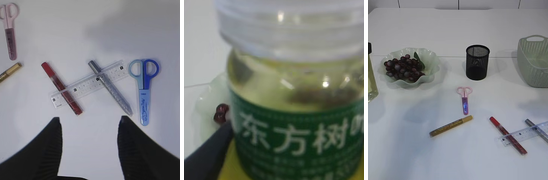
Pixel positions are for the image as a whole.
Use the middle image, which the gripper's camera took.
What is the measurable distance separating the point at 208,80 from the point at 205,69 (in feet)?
0.119

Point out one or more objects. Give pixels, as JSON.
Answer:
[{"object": "bottle", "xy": [300, 112]}]

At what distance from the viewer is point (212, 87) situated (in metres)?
0.440

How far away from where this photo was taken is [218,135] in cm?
10.5

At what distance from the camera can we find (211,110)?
440 millimetres

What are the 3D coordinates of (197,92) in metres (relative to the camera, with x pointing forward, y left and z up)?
(0.503, 0.146, -0.003)

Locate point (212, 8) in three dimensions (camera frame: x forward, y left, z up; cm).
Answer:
(75.9, 18.2, 24.3)

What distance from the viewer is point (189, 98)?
1.607 ft

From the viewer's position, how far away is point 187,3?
2.557ft

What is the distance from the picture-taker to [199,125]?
44.3 cm

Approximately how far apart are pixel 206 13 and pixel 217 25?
0.080 m

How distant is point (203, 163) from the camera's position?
0.281ft

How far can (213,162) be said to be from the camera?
0.288 feet
